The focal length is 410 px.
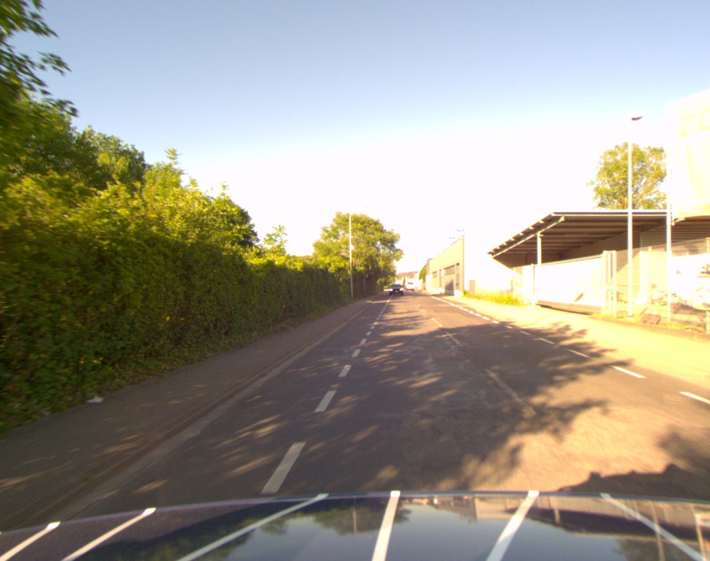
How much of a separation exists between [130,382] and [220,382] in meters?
1.36

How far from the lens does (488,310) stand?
82.9 ft

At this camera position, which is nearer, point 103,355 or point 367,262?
point 103,355

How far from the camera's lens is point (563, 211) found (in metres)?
23.4

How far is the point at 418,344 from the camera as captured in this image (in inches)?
452

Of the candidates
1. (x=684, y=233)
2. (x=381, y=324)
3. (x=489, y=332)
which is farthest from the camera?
(x=684, y=233)

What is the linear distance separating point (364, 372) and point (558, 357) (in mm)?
4738

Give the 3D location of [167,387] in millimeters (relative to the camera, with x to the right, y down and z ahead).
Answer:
(-3081, 1806, 7207)

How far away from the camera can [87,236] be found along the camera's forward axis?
6.48m

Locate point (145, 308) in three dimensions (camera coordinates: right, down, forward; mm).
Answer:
(-3510, 481, 7393)

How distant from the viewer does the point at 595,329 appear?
13.6 m

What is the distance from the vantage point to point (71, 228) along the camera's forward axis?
653 centimetres

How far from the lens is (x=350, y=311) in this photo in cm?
2481

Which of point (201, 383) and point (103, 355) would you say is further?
point (201, 383)

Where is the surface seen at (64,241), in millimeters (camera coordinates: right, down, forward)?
(-4213, -565, 6527)

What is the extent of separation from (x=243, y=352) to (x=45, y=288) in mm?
5638

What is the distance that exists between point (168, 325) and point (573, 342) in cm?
1093

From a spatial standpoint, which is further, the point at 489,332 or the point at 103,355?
the point at 489,332

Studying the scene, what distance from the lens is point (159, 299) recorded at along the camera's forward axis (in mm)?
7712

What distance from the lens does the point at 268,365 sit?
901cm

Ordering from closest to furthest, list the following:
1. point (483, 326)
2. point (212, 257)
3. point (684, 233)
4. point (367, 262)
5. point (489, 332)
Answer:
point (212, 257) → point (489, 332) → point (483, 326) → point (684, 233) → point (367, 262)

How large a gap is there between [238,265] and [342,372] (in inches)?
184

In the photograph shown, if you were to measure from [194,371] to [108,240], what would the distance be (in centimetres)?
317
